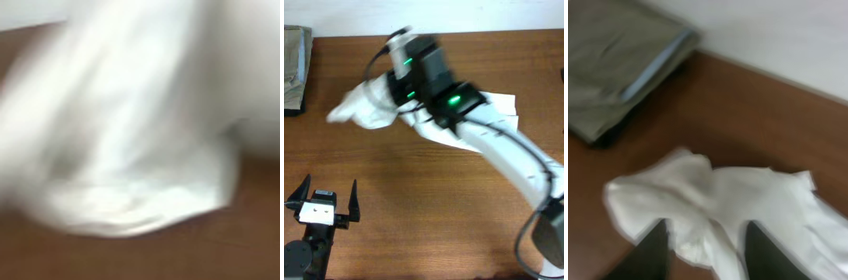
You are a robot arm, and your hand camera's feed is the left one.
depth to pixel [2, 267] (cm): 34.2
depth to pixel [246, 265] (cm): 33.7
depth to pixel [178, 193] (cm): 38.3
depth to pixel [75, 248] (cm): 35.3
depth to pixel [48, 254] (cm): 34.9
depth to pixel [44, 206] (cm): 37.8
